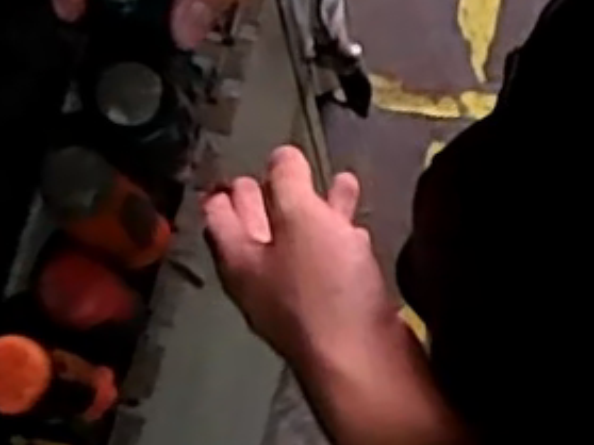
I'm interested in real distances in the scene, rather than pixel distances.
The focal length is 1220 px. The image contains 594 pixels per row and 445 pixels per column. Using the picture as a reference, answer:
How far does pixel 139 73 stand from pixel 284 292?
135mm

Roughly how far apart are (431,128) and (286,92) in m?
0.583

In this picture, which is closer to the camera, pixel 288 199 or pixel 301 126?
pixel 288 199

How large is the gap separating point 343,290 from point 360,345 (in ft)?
0.082

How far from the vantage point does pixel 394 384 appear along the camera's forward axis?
44.8 cm

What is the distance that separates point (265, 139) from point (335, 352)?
44.2 cm

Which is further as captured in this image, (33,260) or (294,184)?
(294,184)

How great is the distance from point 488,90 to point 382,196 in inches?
7.18

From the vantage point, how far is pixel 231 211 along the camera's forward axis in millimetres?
571

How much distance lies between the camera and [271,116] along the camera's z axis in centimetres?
88.2

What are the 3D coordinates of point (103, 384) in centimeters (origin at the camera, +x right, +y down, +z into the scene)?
(-7.2, 6.0, 45.8)

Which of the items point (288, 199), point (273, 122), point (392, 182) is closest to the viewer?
point (288, 199)

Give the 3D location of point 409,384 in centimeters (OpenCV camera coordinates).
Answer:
(4.2, 6.0, 44.9)

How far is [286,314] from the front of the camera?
1.593 ft

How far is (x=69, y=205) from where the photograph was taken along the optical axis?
0.378 metres

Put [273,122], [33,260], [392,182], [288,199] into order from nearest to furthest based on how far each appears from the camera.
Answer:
[33,260] < [288,199] < [273,122] < [392,182]

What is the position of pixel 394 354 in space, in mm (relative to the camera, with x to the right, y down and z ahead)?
(37, 50, 459)

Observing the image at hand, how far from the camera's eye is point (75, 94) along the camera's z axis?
1.380 feet

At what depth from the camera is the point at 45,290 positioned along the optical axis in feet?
1.353

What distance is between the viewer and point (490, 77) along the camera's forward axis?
1445 millimetres

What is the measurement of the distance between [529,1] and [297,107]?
0.758 metres

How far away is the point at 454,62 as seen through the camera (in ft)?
4.694

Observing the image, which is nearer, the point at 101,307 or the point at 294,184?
the point at 101,307
